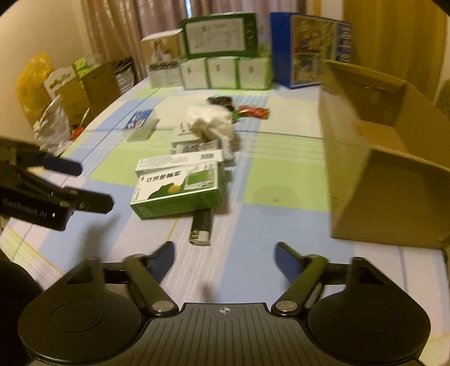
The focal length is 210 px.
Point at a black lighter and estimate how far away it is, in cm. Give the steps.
Location: (201, 227)
Edge pixels: (191, 225), (211, 228)
Span in pixels = √((211 − 191)² + (228 − 225)²) = 20 px
True span ≈ 2.4 cm
Depth = focal length × true span / span in pixels = 210 × 2.4 / 20 = 25.2 cm
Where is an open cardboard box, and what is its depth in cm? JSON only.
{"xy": [380, 152], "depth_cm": 12.9}
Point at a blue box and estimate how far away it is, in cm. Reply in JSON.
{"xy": [309, 48], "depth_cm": 44.0}
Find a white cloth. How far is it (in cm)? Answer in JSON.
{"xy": [211, 118], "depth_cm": 32.6}
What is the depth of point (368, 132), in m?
0.36
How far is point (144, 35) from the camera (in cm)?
122.5
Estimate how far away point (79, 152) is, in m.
0.42
